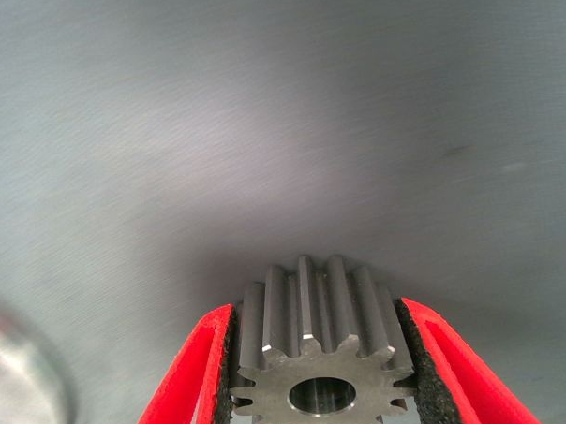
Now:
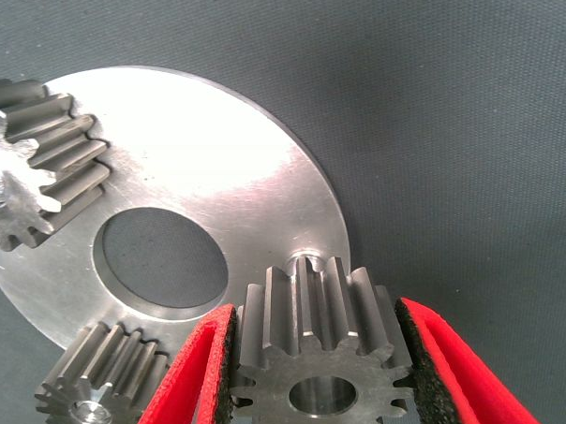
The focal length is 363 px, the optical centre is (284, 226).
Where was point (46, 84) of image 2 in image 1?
out of view
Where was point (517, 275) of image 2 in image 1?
[212, 294]
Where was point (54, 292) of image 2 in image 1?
out of view
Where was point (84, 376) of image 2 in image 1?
out of view
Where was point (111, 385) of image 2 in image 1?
out of view
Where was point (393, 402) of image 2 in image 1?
on the gripper
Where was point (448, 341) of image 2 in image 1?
on the gripper
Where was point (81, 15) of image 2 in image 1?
out of view
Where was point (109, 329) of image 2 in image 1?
out of view
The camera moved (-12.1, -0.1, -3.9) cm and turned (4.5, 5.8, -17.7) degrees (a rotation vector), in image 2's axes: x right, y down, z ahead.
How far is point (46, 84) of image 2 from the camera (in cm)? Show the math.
Match in image 1: out of view, so can't triangulate
Depth ≈ 10.3 cm
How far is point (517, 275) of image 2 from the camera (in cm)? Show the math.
Match in image 1: (212, 294)
Lens distortion: small
Without the rotation = (212, 294) rotated by (-4.5, -5.8, 17.7) degrees = (149, 294)
Disparity in x = 149 - 517 = -368 px
Pixels from centre = 149 - 284 = -135 px
Depth = (focal length * move right - pixels from centre * move ahead) / disparity = (363 * (-12.1) - (-135) * (-3.9)) / (-368) = (-4392.3 - 526.5) / (-368) = -4918.8 / (-368) = 13.4 cm
